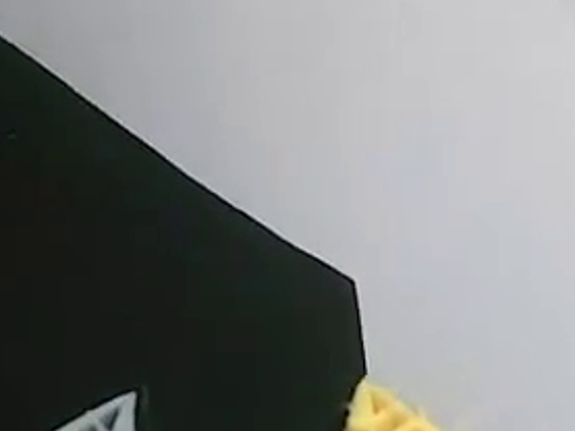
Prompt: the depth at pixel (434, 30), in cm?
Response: 68 centimetres or so.

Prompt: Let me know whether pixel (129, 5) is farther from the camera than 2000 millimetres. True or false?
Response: false

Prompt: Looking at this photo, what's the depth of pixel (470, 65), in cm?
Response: Looks like 67 centimetres.

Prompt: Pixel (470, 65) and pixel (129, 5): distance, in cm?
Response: Best guess: 32 centimetres.

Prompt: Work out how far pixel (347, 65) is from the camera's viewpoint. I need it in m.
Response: 0.71 metres.

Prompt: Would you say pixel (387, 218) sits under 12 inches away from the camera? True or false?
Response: false

